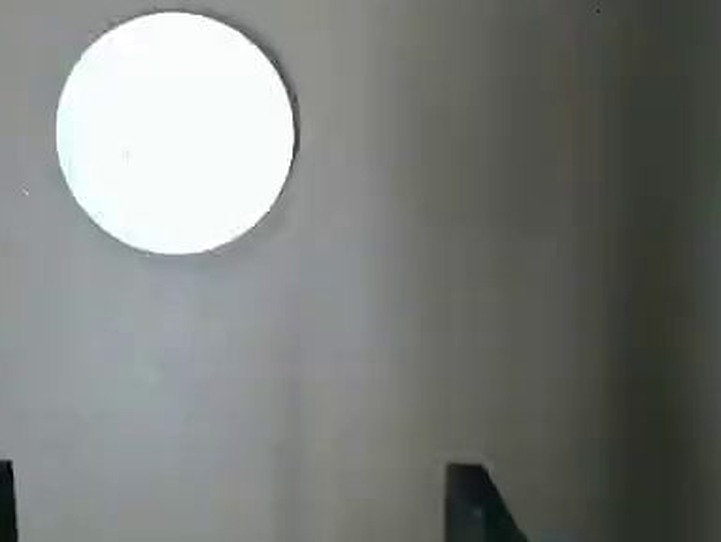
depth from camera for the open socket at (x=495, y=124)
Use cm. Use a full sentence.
I can't tell, because I don't see any open socket.

I want to know how far point (x=212, y=525) is from the camera. Use cm. Tell me briefly.
The distance between the lens and point (x=212, y=525) is 62.7 cm.

Camera distance of point (x=512, y=233)? Use cm. Tell me briefly.
Point (x=512, y=233) appears at a camera distance of 60.3 cm.

